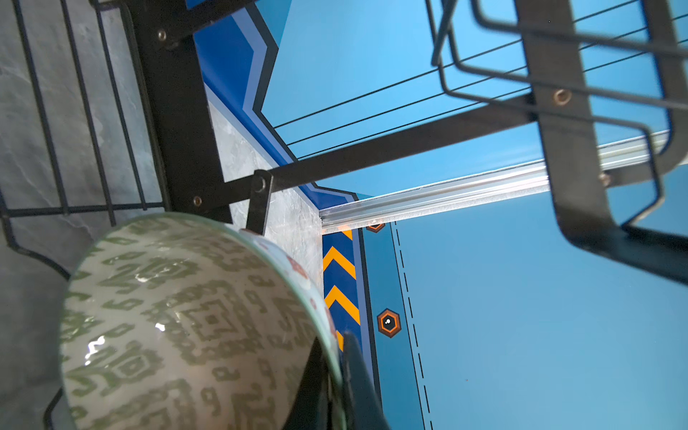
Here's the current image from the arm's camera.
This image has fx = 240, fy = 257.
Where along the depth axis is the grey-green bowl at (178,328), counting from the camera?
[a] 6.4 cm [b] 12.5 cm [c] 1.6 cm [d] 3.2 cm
[b]
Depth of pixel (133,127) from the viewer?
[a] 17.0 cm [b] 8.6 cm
[a]
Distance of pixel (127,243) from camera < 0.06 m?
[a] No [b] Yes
[a]
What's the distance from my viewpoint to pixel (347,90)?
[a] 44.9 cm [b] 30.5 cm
[b]
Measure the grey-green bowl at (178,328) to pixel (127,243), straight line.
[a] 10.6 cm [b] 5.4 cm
[b]
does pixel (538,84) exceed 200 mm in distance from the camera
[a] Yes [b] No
[b]
